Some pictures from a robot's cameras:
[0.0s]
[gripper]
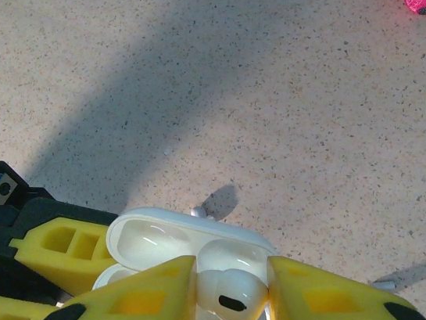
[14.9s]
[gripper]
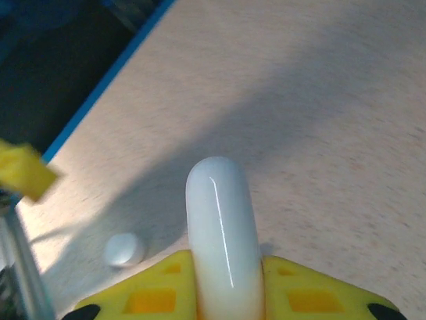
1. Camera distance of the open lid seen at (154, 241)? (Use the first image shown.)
105 mm
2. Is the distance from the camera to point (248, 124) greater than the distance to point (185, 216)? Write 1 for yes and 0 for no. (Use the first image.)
1
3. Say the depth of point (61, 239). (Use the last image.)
530 mm
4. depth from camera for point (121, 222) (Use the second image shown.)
464 mm
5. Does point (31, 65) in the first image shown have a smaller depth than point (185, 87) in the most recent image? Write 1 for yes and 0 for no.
1
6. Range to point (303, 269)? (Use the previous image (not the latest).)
79 mm
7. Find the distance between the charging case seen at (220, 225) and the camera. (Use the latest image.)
88 mm
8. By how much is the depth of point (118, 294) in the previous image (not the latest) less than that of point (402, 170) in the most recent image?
207 mm
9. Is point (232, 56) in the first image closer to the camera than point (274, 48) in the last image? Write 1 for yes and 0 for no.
1
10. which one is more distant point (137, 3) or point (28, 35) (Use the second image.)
Point (137, 3)
